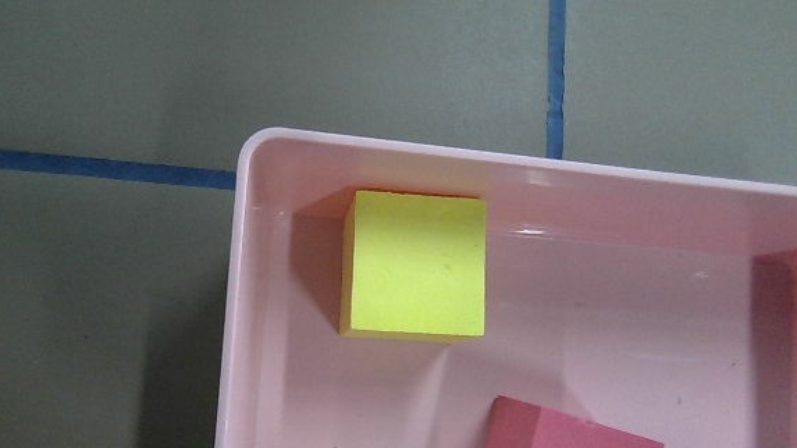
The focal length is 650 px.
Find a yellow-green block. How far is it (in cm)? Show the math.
Position in the image: (412, 245)
Edge pixels: (411, 338), (417, 195)
Size in the image = √((417 - 411)² + (338 - 195)²) = 143 px
Physical size ≈ 6.6 cm
Depth = focal length · physical size / size in the image = 650 · 6.6 / 143 = 30.0 cm
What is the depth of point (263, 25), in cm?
35.8
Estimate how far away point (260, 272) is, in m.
0.327
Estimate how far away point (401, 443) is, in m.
0.346
